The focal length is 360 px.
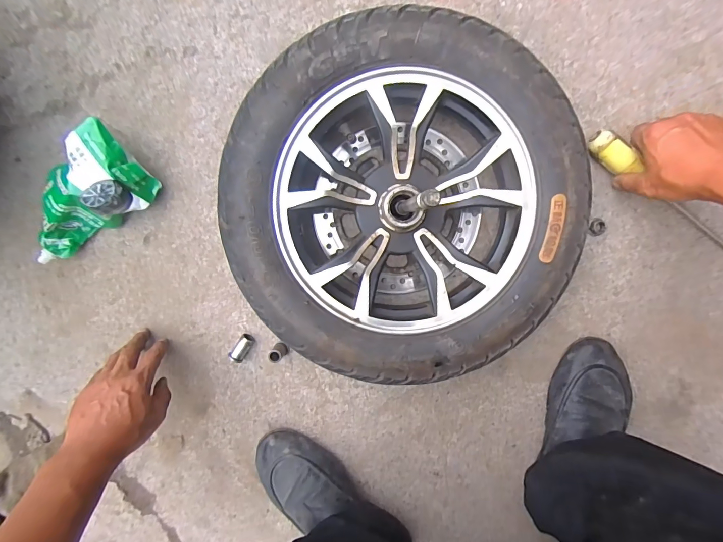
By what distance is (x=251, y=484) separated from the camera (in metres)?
0.530

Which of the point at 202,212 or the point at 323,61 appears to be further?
the point at 202,212

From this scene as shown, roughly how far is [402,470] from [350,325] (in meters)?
0.268

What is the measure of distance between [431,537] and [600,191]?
0.537 meters

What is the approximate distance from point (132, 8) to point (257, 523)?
71.8cm

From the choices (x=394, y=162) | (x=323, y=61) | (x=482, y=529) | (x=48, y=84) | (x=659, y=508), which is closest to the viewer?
(x=659, y=508)

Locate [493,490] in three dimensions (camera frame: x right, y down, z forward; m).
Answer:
(0.188, 0.314, 0.516)

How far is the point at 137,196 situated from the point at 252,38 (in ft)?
0.797

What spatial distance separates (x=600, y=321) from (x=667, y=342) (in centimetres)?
9.8

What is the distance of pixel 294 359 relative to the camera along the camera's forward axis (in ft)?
1.648

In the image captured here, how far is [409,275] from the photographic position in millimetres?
481

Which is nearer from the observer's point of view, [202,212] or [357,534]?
[357,534]

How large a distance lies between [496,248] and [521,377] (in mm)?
203

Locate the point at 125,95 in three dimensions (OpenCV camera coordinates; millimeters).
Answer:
(-302, -225, 462)

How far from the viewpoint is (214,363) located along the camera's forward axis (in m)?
0.510

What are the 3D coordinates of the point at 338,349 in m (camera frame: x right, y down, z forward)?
(-0.025, 0.085, 0.389)

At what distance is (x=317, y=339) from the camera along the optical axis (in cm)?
39.0

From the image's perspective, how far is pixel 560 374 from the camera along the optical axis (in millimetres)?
470

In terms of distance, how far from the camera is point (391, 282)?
18.89 inches

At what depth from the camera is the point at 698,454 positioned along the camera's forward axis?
496 millimetres

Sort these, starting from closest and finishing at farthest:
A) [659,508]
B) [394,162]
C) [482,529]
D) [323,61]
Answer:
[659,508], [323,61], [394,162], [482,529]

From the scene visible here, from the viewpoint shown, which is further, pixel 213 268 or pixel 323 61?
pixel 213 268

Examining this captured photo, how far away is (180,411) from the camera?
523 mm
